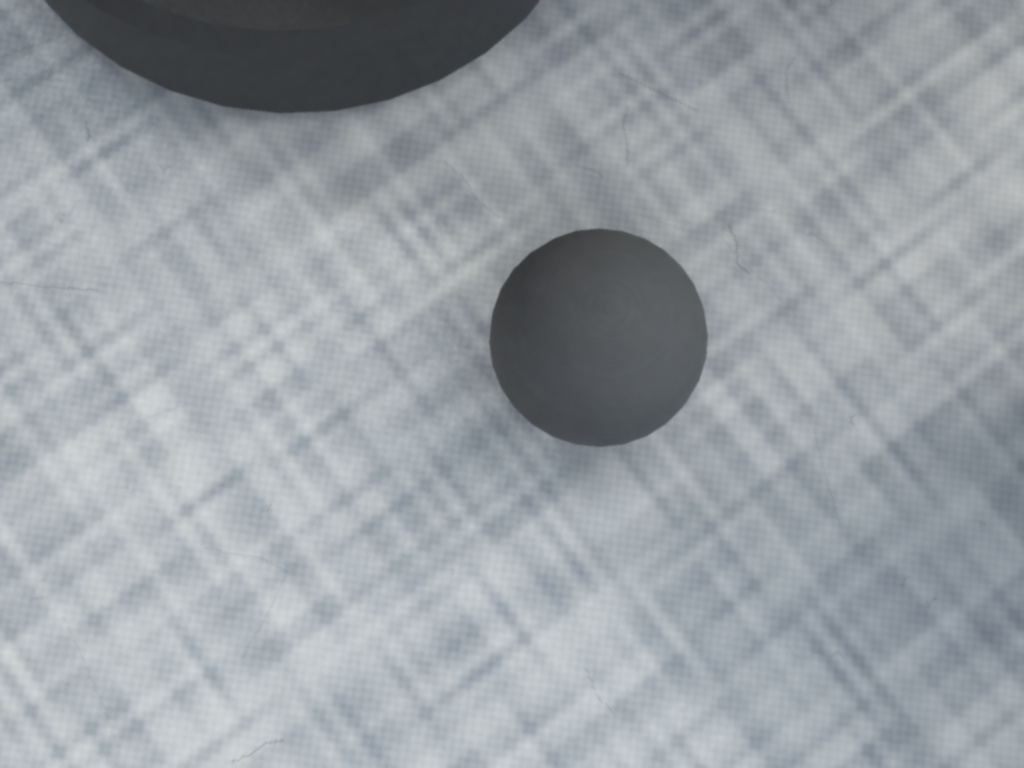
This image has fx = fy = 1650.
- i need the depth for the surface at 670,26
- 36 cm
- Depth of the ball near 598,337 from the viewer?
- 30 cm
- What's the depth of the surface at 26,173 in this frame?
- 35 cm
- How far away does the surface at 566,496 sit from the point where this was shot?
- 34 cm
